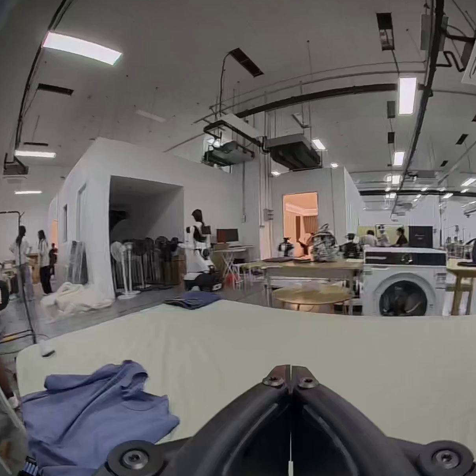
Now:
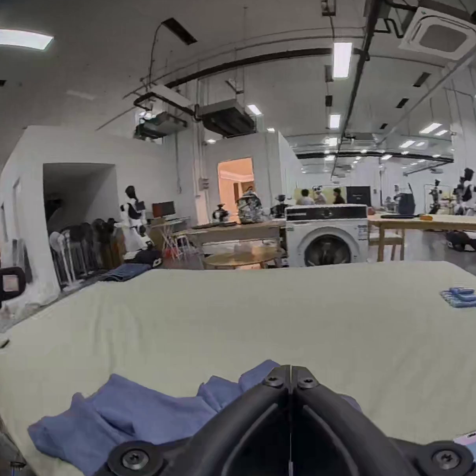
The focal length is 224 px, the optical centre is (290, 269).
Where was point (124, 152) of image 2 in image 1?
[192, 176]
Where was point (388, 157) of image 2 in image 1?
[449, 195]
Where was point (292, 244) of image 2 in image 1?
[369, 288]
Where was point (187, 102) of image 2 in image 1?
[256, 133]
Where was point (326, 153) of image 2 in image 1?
[387, 191]
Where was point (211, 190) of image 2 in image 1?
[275, 222]
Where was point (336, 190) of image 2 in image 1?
[400, 229]
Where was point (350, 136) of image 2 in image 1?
[413, 174]
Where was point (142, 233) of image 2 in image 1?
[205, 256]
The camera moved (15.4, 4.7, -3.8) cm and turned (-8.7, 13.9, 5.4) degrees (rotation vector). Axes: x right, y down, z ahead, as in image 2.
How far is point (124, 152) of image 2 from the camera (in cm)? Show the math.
Same point in image 1: (192, 176)
Lens distortion: too large to triangulate
Depth ~ 394.6 cm
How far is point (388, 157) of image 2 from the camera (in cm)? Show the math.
Same point in image 1: (449, 195)
Lens distortion: too large to triangulate
Depth ~ 715.6 cm
